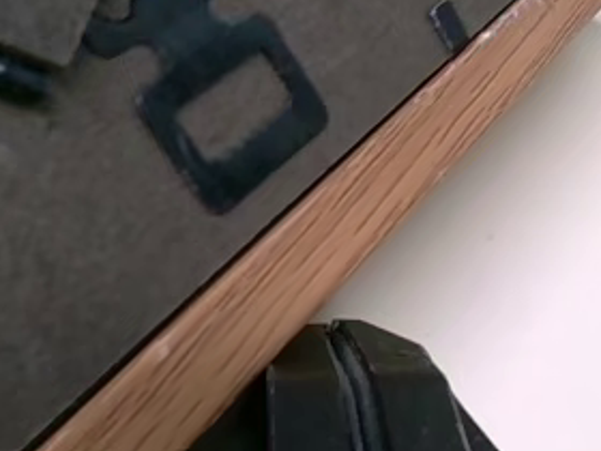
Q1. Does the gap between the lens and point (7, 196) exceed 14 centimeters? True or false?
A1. false

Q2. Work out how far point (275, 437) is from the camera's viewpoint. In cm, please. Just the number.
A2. 7.0

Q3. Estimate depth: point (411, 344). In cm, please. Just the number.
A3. 8.7

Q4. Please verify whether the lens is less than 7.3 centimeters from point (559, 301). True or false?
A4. false

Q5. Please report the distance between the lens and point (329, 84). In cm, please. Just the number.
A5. 9.7

